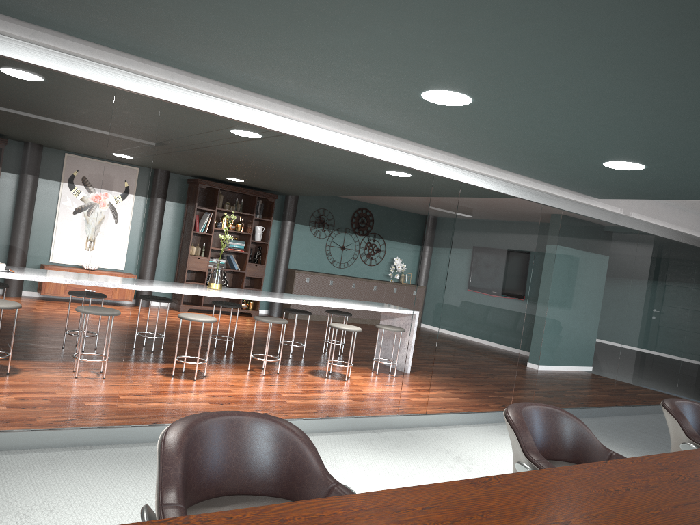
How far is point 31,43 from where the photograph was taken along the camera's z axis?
2872mm

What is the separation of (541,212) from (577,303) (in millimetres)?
1013

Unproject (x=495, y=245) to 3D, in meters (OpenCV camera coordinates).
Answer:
(1.17, -0.14, 4.88)

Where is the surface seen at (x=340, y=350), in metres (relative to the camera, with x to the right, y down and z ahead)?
(-0.12, 1.04, 7.18)

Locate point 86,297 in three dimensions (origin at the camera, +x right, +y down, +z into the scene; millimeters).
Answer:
(-1369, 179, 3149)

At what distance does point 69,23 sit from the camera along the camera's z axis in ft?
8.83

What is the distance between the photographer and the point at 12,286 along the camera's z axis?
2942 millimetres

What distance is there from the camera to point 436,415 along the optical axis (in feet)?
15.3

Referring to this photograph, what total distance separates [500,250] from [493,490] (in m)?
3.66

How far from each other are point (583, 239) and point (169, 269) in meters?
6.20

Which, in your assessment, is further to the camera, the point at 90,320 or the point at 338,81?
the point at 90,320

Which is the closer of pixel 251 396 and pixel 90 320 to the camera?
pixel 90 320

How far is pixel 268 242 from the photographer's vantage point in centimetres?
968

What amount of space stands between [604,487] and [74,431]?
2.64 metres

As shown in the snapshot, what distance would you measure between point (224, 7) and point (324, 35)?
0.39m

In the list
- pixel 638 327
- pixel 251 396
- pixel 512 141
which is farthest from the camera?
pixel 638 327

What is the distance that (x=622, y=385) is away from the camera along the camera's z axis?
242 inches

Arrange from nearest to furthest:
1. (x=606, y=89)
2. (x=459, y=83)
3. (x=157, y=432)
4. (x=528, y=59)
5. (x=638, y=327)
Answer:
1. (x=528, y=59)
2. (x=606, y=89)
3. (x=459, y=83)
4. (x=157, y=432)
5. (x=638, y=327)

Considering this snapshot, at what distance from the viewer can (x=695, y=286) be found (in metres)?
6.83

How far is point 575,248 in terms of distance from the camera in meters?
5.48

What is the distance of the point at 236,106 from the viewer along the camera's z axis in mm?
3489

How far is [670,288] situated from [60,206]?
6.05 m
